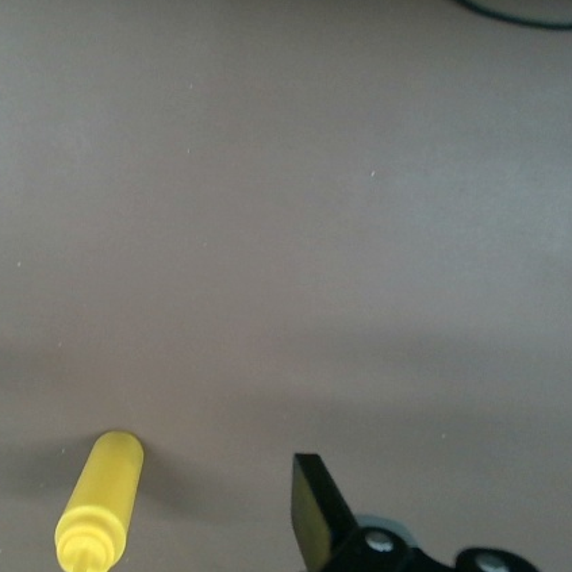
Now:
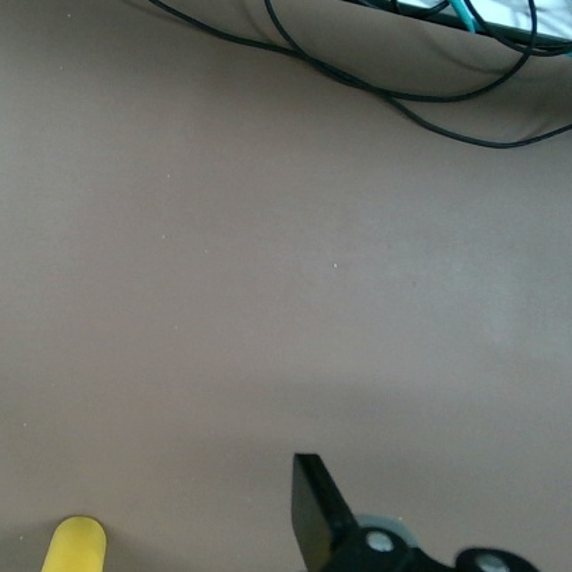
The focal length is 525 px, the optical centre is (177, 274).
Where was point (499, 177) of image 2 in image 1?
[566, 65]
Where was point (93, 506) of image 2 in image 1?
[130, 421]
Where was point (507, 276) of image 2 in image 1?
[571, 177]
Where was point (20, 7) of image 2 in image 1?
out of view
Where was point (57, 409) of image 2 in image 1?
[90, 328]
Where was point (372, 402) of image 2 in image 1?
[414, 317]
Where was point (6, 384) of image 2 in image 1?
[40, 305]
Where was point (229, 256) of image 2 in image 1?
[258, 168]
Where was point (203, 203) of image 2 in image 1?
[229, 113]
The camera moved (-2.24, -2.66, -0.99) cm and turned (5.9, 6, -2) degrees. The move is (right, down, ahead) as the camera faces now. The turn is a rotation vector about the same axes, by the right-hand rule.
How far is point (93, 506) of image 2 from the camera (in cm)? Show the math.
Same point in image 1: (130, 421)
Lens distortion: small
With the camera's turn undone = (130, 421) rotated by (-5.9, -6, 2) degrees = (65, 481)
Parallax in x = 65 − 93 = -28 px
Pixels from centre = 65 − 177 = -112 px
Depth = (focal length × move right − pixels from centre × move ahead) / parallax = (525 × (-2.24) − (-112) × (-0.99)) / (-28) = (-1176 − 110.88) / (-28) = -1286.88 / (-28) = 46.0 cm
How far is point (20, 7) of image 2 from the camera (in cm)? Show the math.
Same point in image 1: out of view, so can't triangulate
Depth by eye ≈ 45.9 cm
